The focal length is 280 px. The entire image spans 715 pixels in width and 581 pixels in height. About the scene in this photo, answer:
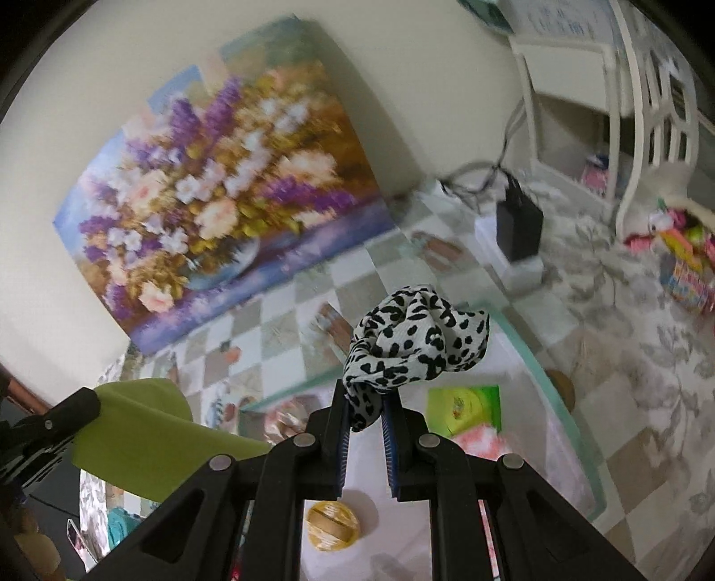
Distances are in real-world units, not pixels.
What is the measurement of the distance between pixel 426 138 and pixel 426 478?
0.510m

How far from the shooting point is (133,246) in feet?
1.136

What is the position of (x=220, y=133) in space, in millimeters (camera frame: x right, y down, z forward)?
(-202, -258, 289)

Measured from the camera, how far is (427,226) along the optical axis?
0.393 m

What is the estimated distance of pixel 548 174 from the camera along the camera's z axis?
39.2cm

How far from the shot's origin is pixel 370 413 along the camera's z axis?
104mm

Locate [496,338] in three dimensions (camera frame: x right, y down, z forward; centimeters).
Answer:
(13.4, 2.3, 25.2)

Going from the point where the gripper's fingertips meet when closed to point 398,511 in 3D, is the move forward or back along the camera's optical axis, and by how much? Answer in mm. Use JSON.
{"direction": "forward", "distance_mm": 61}

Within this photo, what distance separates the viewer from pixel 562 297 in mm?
254

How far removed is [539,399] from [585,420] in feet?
0.181

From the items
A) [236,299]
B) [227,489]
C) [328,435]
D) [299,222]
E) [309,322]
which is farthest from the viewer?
[236,299]

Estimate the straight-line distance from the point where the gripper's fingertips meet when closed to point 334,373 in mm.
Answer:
145

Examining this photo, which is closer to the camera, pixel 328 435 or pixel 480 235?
pixel 328 435

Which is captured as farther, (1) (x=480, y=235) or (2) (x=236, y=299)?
(2) (x=236, y=299)

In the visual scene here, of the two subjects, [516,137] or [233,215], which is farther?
[516,137]

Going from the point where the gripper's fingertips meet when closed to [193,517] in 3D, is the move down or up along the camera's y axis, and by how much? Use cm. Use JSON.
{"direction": "down", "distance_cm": 1.7}

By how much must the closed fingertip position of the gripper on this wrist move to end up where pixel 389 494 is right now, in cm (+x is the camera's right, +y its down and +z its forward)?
(2.2, 11.9, 7.3)

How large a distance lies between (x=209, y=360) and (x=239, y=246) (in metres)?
0.188

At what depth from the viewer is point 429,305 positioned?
0.112 metres

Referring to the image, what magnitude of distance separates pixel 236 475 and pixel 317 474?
24 millimetres

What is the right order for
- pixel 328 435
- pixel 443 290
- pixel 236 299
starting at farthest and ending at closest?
pixel 236 299, pixel 443 290, pixel 328 435

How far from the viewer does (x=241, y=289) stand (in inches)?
17.11

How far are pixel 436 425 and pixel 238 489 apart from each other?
0.173 metres

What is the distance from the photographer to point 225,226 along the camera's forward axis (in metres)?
0.371

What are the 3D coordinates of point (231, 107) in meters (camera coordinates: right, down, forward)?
(-0.183, -0.290, 0.270)

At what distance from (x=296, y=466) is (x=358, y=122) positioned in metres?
0.481

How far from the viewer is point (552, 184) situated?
0.371 meters
